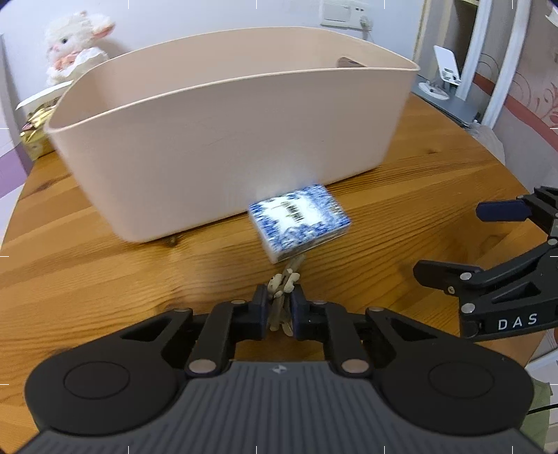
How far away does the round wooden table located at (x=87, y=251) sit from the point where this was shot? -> ~18.1 cm
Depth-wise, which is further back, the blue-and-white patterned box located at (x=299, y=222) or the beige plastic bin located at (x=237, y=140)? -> The blue-and-white patterned box
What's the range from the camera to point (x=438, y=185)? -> ~24.6 cm
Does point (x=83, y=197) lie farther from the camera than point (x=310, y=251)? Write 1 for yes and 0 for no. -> 1
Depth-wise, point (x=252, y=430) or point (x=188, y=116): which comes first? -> Point (x=252, y=430)
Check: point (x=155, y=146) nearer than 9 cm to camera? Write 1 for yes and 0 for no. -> 0
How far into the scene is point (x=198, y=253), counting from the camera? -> ~18.6 cm
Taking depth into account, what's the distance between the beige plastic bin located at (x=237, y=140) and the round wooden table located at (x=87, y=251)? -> ~16.6 cm
